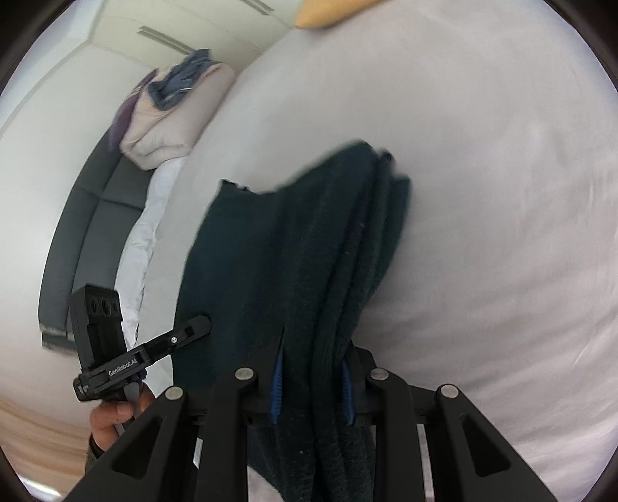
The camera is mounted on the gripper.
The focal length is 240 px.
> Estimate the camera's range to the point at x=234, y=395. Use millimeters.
That's 66 millimeters.
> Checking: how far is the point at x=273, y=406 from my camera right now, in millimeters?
67 millimeters.
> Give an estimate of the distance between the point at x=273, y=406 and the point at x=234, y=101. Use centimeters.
Looks like 104.5 centimeters.
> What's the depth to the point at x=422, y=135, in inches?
Close to 6.2 inches.
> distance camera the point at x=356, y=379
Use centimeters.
The point at x=356, y=379 sits about 7.7 centimeters away.
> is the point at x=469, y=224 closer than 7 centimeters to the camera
No
